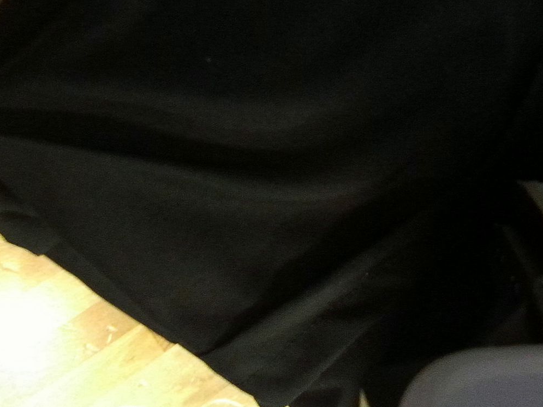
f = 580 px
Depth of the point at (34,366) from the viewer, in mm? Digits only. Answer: 312
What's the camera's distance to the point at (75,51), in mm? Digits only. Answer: 172
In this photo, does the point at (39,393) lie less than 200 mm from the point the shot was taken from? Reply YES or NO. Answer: NO.
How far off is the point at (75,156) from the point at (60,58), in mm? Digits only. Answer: 29
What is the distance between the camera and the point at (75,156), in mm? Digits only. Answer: 173
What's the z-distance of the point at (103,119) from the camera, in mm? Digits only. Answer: 174
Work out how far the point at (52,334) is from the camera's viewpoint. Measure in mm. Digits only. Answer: 311
